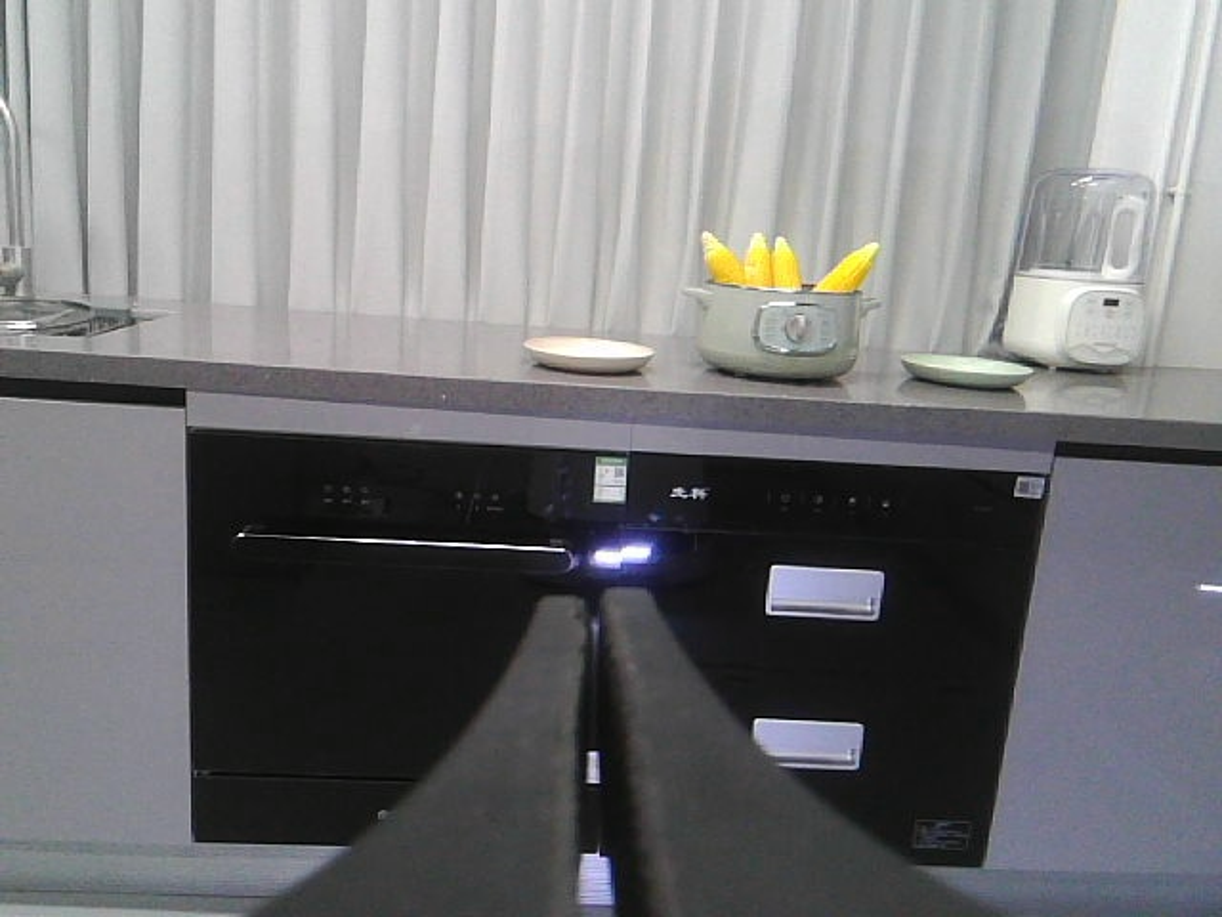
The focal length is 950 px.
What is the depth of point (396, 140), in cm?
175.5
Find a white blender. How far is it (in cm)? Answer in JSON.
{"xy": [1083, 268], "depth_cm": 172.6}
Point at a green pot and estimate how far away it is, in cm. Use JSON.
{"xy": [781, 339], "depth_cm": 131.6}
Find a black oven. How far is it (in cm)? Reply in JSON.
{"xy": [384, 652], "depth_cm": 129.2}
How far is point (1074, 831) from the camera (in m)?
1.428
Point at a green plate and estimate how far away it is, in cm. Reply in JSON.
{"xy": [969, 373], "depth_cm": 141.1}
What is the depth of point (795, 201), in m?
1.819
